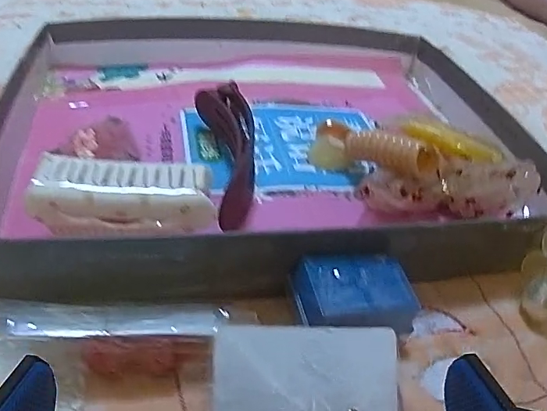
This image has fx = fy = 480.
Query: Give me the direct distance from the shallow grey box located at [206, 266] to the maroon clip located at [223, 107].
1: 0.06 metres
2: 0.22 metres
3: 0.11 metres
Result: 3
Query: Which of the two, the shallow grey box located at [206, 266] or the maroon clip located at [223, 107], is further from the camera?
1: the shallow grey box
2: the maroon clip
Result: 2
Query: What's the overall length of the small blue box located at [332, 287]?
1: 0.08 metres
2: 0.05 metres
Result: 2
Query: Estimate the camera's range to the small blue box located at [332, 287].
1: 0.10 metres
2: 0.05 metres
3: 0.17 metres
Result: 3
